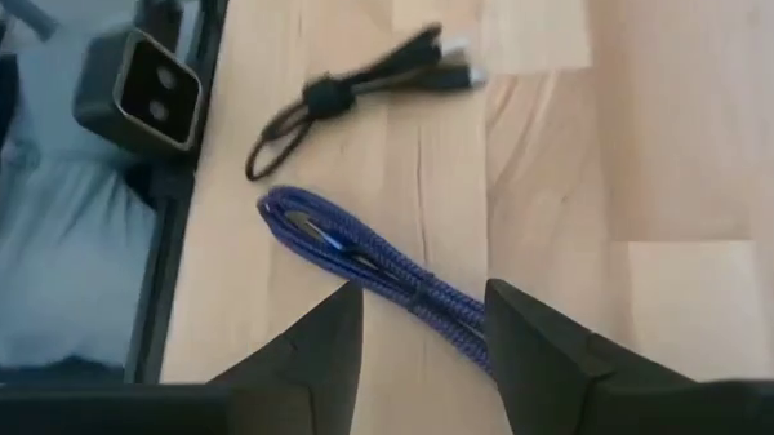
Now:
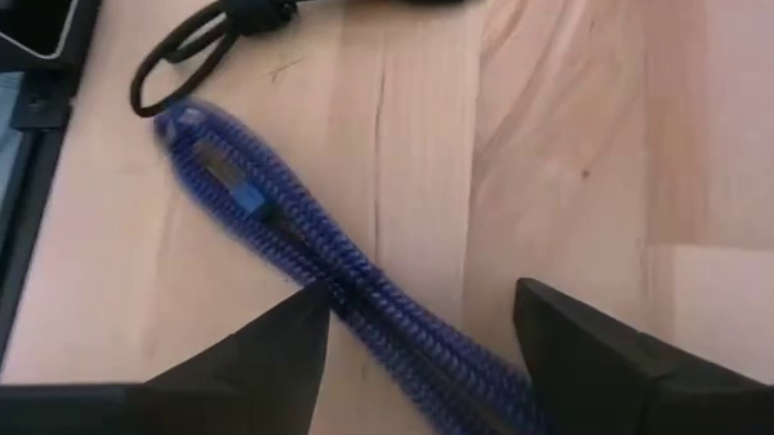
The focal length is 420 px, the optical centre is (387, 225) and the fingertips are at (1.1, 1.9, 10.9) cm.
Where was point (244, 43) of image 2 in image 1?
[318, 124]
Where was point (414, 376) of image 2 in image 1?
[464, 340]
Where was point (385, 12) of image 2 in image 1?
[417, 97]
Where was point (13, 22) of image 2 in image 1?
[167, 125]
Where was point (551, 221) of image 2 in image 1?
[544, 232]
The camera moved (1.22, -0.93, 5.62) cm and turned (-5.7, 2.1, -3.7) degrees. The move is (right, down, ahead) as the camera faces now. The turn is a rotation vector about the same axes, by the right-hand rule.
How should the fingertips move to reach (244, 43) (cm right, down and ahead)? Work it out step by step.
Same point in image 1: (318, 124)
Lens distortion: small
Without the rotation = (318, 124) rotated by (5.7, -2.1, 3.7) degrees = (308, 73)
Disparity in x = 308 - 244 = 64 px
Pixels from centre = 308 - 387 = -79 px
Depth = (focal length · move right - pixels from centre · move ahead) / disparity = (420 · 1.22 - (-79) · 5.62) / 64 = (512.4 - (-443.98)) / 64 = 956.38 / 64 = 14.9 cm
Right of the camera = (x - centre x) · depth / focal length = (244 - 387) · 14.9 / 420 = -5.1 cm
Down from the camera = (y - centre y) · depth / focal length = (43 - 225) · 14.9 / 420 = -6.5 cm
From the fingertips = (right, down, depth) - fingertips = (-5.1, -6.5, 14.9) - (1.1, 1.9, 10.9) = (-6.2, -8.4, 4.0) cm
Between the fingers? no
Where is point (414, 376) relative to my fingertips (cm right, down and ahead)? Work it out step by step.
Same point in image 1: (464, 340)
Lens distortion: small
Without the rotation = (464, 340) rotated by (5.7, -2.1, 3.7) degrees = (441, 300)
Disparity in y = 300 - 376 = -76 px
Pixels from centre = 300 - 225 = 75 px
Depth = (focal length · move down - pixels from centre · move ahead) / disparity = (420 · (-0.93) - 75 · 5.62) / (-76) = (-390.6 - 421.5) / (-76) = -812.1 / (-76) = 10.7 cm
Right of the camera = (x - centre x) · depth / focal length = (414 - 387) · 10.7 / 420 = 0.7 cm
Down from the camera = (y - centre y) · depth / focal length = (376 - 225) · 10.7 / 420 = 3.8 cm
From the fingertips = (right, down, depth) - fingertips = (0.7, 3.8, 10.7) - (1.1, 1.9, 10.9) = (-0.4, 1.9, -0.2) cm
Between the fingers? maybe
